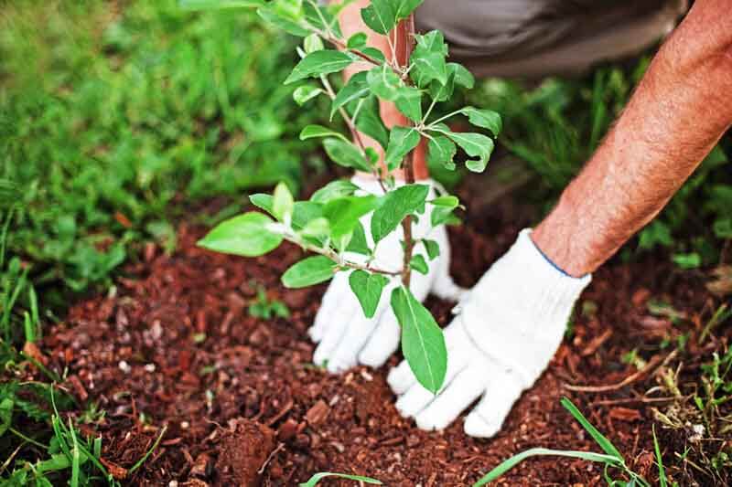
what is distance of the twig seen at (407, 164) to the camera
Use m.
0.955 m
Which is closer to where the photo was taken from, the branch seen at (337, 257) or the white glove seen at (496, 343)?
the branch
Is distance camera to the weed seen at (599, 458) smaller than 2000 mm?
yes
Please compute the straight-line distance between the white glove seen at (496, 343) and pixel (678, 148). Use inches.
11.0 in
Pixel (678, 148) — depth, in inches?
36.6 in
